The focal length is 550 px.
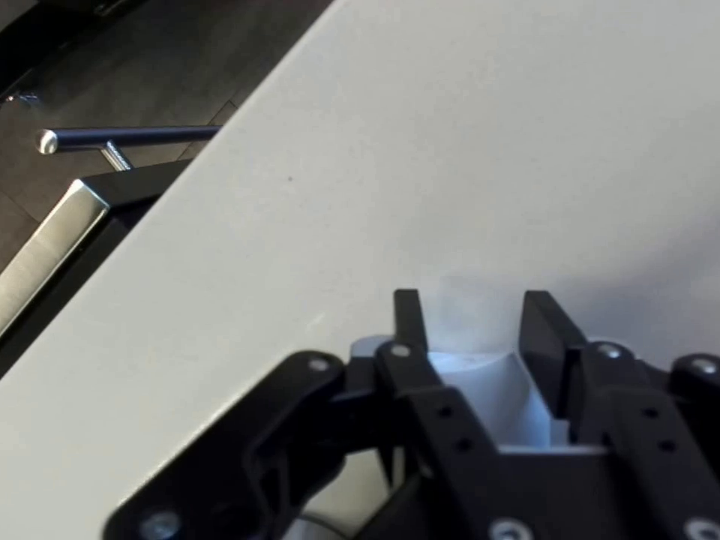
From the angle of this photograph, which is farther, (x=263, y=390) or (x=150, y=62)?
(x=150, y=62)

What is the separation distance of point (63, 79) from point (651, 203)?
117.2 centimetres

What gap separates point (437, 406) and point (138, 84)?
1122mm

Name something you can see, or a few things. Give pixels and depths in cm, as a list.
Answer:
- pod [501, 405]: 17.5 cm

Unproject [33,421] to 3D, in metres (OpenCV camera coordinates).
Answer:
(-0.129, 0.060, 0.220)

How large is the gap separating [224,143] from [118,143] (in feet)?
0.595

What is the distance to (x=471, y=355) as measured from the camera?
7.59 inches

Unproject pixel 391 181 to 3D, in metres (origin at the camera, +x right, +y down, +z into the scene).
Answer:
(0.010, -0.029, 0.181)

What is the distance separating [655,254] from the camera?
7.07 inches

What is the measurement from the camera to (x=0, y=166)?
113.3cm

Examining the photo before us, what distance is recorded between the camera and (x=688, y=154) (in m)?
0.170

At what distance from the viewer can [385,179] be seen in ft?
0.594

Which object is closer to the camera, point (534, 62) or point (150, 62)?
point (534, 62)

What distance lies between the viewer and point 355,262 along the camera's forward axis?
190mm

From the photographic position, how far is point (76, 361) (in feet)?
0.691

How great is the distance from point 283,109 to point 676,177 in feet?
0.416

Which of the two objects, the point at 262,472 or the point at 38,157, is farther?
the point at 38,157

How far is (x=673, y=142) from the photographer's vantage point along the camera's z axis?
6.68 inches
